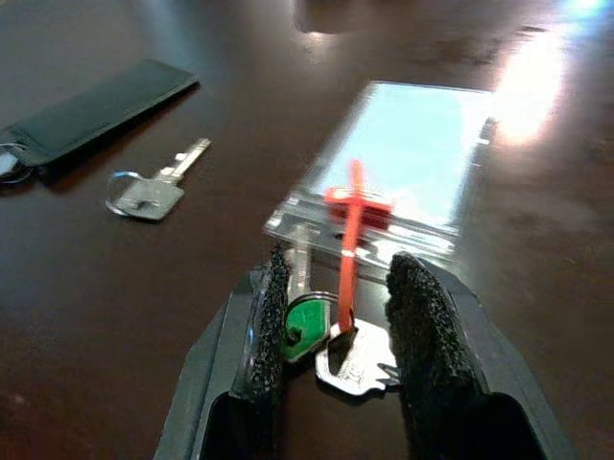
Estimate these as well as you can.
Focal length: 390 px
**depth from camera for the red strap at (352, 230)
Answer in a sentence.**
Measured from the camera, the red strap at (352, 230) is 5.1 in away.

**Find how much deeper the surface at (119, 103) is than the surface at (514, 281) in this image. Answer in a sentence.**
The range offset of the surface at (119, 103) beyond the surface at (514, 281) is 4.0 in.

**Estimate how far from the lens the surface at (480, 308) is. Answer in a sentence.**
From the viewpoint of this photo, the surface at (480, 308) is 3.2 in away.

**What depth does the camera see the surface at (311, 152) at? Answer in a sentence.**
The camera sees the surface at (311, 152) at a depth of 7.0 in.

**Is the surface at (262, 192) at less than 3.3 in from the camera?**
No.

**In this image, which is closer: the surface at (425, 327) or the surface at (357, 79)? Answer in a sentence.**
Of the surface at (425, 327) and the surface at (357, 79), the camera is closer to the surface at (425, 327).

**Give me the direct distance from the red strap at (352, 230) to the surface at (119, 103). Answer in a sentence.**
The segment joining the red strap at (352, 230) and the surface at (119, 103) has a length of 6.9 in.

